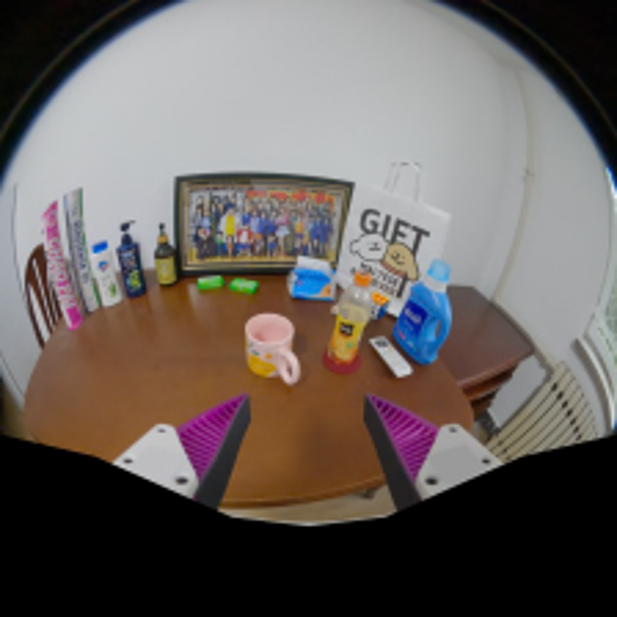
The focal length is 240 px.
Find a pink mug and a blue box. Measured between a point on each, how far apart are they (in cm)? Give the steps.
Pink mug: at (271, 348), depth ~ 51.0 cm
Blue box: at (315, 279), depth ~ 89.4 cm
Offset in the image plane ~ 21.8 cm
Depth offset = 89.4 - 51.0 = 38.4 cm
Distance = sqrt(offset in the image plane**2 + depth offset**2) = sqrt(21.8**2 + 38.4**2) = 44.2 cm
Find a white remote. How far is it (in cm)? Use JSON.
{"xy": [392, 356], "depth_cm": 65.3}
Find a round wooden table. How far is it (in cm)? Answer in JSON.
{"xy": [166, 373], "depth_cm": 51.5}
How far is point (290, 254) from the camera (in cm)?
101.0
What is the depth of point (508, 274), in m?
1.23
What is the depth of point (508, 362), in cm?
83.0
